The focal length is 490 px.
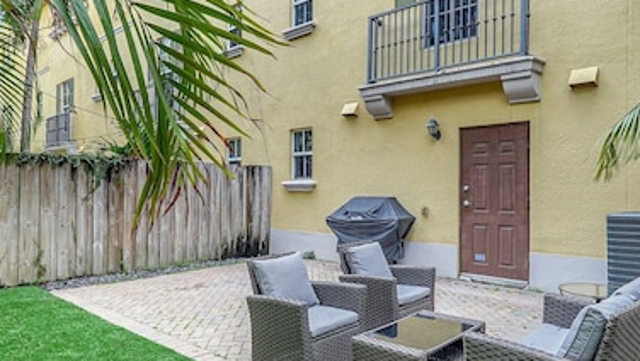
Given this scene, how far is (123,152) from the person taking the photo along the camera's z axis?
340 inches

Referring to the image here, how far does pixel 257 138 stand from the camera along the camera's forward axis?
429 inches

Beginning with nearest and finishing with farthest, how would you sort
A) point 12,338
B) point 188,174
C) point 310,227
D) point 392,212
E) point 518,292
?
point 188,174 < point 12,338 < point 518,292 < point 392,212 < point 310,227

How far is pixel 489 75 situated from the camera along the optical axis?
715 centimetres

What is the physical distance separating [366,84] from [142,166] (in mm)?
4209

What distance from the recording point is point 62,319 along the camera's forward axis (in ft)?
17.4

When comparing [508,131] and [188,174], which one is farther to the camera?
[508,131]

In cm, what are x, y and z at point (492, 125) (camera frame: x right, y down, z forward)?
(260, -83, 745)

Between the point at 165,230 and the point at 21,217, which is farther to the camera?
the point at 165,230

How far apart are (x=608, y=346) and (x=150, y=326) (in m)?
4.27

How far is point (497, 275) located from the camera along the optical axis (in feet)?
24.1

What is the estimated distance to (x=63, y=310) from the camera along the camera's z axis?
5.68 metres

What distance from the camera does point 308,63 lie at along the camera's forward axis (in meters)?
10.1

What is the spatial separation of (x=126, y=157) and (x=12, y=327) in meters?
3.75

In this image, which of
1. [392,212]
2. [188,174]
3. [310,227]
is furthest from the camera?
[310,227]

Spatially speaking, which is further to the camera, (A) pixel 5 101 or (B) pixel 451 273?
(B) pixel 451 273

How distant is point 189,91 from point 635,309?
2.63 meters

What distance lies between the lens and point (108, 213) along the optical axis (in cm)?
814

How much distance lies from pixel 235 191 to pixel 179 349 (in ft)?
19.0

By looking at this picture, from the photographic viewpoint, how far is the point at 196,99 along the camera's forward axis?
1063 millimetres

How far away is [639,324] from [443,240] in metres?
5.19

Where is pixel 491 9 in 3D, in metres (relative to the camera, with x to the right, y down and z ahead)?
(2.54, -2.54, 7.38)

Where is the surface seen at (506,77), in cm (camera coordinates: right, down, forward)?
(262, -145, 699)
